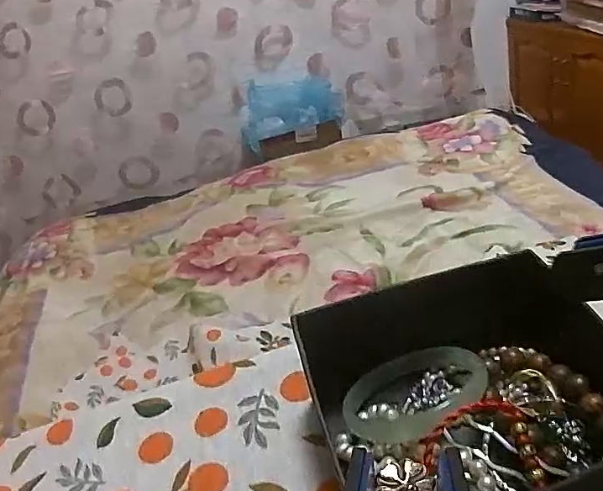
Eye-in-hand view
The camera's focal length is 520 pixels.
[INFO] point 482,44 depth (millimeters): 2034
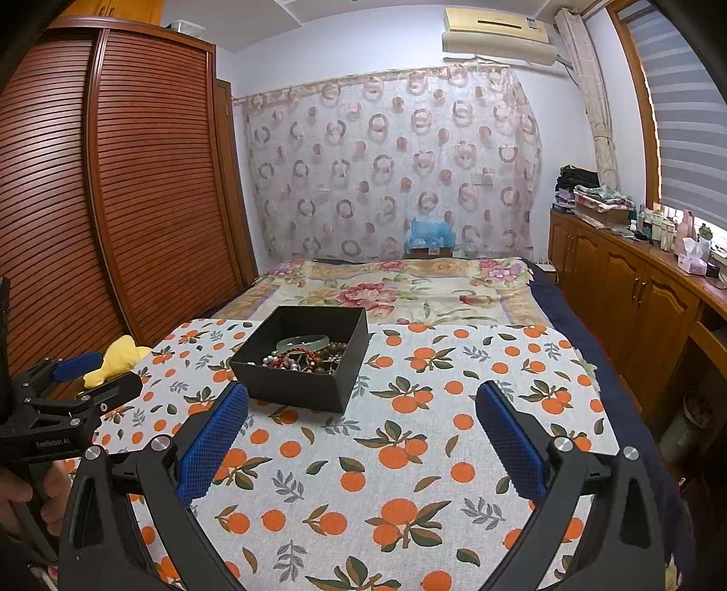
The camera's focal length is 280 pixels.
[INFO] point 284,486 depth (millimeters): 203
